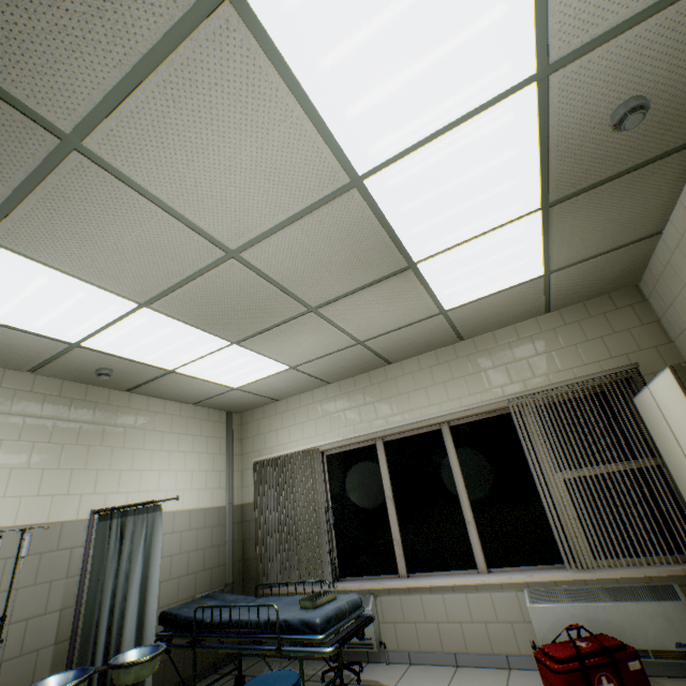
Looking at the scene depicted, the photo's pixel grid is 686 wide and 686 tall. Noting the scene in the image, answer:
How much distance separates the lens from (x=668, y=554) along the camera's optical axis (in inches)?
114

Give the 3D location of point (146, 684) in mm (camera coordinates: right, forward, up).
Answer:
(-1595, 2781, -2768)

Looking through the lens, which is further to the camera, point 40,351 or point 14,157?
point 40,351

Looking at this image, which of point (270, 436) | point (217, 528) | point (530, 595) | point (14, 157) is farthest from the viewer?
point (270, 436)

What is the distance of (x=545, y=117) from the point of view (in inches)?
72.4

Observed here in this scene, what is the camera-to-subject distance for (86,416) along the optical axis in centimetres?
390

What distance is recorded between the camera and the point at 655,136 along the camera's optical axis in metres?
2.03

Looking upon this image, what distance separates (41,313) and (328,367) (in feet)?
9.65

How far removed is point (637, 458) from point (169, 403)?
18.3 feet

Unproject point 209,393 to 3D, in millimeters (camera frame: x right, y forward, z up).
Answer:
(-1898, 4879, -724)

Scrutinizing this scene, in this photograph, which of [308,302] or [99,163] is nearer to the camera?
[99,163]

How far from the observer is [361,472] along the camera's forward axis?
188 inches

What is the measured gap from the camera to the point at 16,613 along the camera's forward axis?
9.66 feet

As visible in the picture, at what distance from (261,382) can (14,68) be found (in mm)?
3774

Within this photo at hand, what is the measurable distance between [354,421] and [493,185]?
11.5 ft

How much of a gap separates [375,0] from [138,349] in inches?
132

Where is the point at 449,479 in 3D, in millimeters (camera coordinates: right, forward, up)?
(1303, 4191, -1670)

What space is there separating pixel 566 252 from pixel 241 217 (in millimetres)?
2701

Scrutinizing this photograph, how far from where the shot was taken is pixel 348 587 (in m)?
4.11

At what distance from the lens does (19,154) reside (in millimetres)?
1622

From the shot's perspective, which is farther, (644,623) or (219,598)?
(219,598)

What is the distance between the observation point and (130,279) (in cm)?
250

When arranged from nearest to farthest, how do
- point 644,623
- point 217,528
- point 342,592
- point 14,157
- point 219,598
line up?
point 14,157
point 644,623
point 219,598
point 342,592
point 217,528
